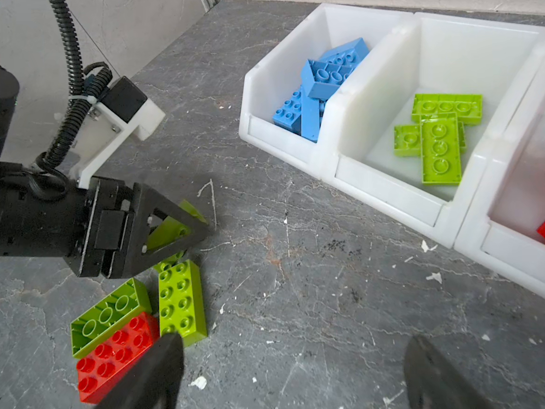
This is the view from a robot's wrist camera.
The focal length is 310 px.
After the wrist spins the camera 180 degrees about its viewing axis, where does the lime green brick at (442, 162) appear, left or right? Left.
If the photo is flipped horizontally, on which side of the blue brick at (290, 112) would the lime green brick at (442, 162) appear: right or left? Left.
